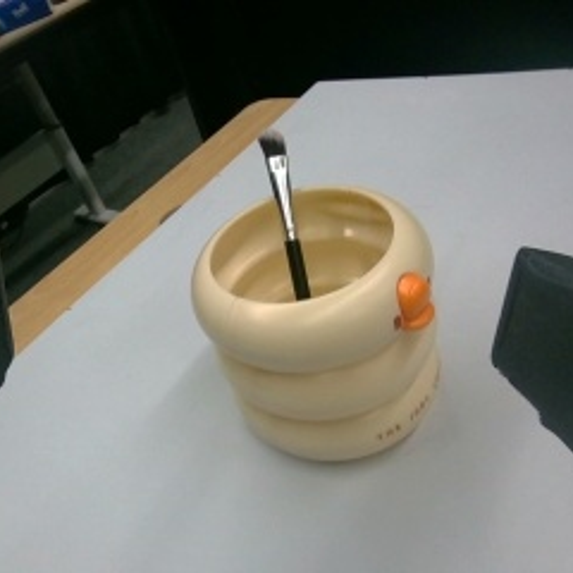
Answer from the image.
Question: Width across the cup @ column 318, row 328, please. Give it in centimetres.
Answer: Around 12.0 centimetres.

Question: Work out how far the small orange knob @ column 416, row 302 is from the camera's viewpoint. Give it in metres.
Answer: Around 0.186 metres.

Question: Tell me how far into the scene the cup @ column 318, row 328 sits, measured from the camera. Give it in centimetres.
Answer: Around 18.9 centimetres.

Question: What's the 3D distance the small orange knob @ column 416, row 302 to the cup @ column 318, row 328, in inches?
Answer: Around 1.4 inches.

